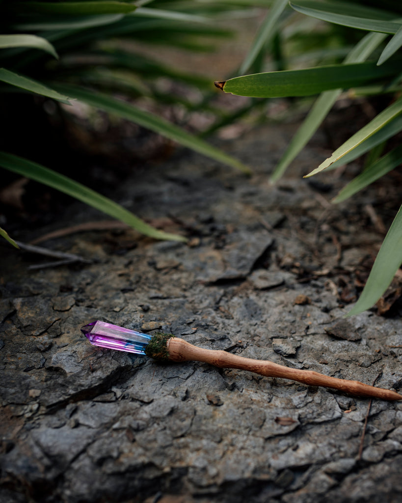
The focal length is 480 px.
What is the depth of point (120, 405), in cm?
35.6
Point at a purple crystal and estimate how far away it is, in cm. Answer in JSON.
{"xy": [115, 337], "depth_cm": 38.2}
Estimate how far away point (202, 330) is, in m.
0.412
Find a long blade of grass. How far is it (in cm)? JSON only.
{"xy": [151, 124], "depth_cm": 54.0}
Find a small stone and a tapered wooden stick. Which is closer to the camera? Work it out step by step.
Small stone: pixel (266, 279), depth ≈ 47.5 cm
Tapered wooden stick: pixel (270, 369), depth ≈ 36.4 cm
Depths: 36.4 < 47.5
Closer: tapered wooden stick
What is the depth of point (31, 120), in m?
0.609
